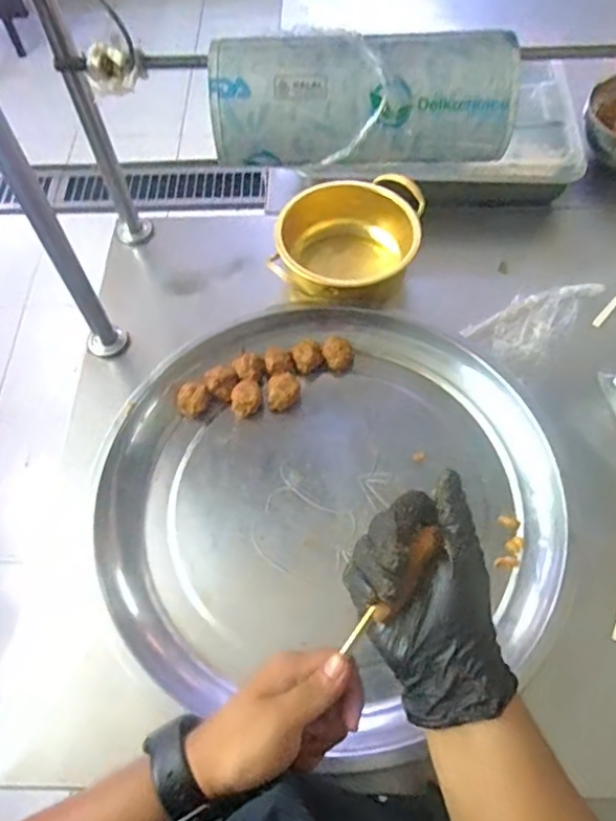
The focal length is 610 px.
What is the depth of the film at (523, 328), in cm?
76.2
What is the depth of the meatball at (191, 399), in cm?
69.9
